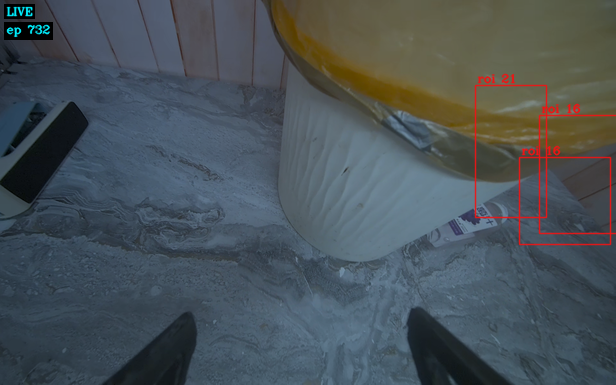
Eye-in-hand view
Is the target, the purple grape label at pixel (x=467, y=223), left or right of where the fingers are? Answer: right
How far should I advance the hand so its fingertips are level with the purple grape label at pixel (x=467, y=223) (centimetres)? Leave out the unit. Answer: 21.0
